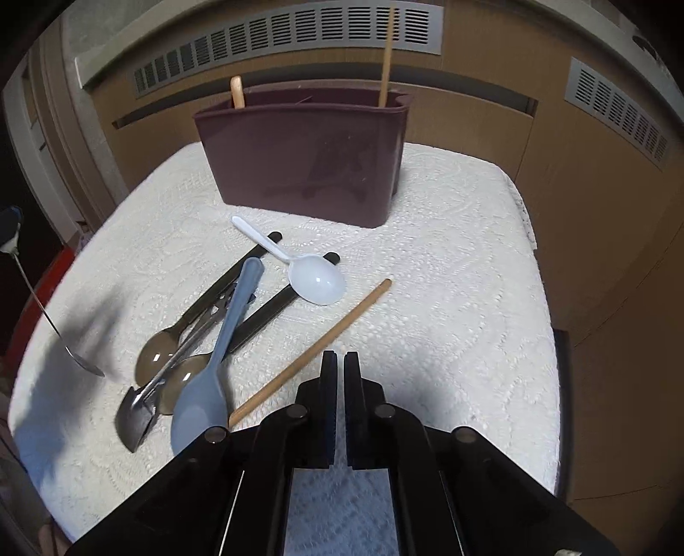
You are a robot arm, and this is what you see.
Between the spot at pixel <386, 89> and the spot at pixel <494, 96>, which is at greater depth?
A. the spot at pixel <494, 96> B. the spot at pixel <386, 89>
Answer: A. the spot at pixel <494, 96>
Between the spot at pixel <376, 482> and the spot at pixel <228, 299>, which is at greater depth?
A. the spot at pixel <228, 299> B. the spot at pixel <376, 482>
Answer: A. the spot at pixel <228, 299>
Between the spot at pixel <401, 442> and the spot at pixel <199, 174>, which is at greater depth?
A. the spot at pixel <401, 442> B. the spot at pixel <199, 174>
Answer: B. the spot at pixel <199, 174>
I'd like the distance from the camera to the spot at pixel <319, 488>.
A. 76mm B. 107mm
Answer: B. 107mm
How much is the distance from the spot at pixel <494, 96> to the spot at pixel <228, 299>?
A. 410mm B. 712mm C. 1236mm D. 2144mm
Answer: A. 410mm
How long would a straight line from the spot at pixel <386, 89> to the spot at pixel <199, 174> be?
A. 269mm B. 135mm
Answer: A. 269mm
